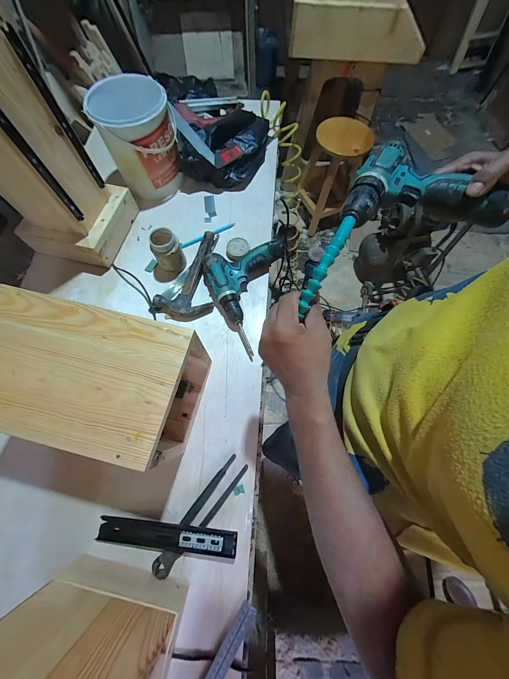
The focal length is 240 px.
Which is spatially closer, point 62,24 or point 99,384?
point 99,384

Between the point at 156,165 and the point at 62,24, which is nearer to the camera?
the point at 156,165

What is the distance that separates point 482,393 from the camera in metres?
0.158

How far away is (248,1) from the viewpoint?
1.364 meters

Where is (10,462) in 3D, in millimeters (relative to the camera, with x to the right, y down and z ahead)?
(-449, 225, 447)

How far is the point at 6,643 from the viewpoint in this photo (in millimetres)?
254

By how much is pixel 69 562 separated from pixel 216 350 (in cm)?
43.4

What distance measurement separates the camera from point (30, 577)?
39.1cm

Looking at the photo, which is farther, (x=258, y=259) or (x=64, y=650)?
(x=258, y=259)

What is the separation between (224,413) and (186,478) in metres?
0.137

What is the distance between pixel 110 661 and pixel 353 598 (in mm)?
281

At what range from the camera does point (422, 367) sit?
22.8 cm

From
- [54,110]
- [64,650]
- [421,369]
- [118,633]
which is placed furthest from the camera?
[54,110]

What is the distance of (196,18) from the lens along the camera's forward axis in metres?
1.423

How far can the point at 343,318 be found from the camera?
1347mm

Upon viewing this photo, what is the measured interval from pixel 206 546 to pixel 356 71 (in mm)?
1815

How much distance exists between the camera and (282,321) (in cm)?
25.5

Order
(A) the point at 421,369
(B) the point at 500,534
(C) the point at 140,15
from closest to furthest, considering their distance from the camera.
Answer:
1. (B) the point at 500,534
2. (A) the point at 421,369
3. (C) the point at 140,15

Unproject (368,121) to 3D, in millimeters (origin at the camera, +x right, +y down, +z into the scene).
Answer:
(607, -1159, 1296)

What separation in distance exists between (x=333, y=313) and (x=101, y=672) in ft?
4.449

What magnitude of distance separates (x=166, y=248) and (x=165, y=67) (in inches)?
77.51

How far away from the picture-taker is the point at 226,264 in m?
0.577

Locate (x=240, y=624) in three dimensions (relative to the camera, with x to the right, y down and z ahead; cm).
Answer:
(-2.2, 45.6, 38.9)
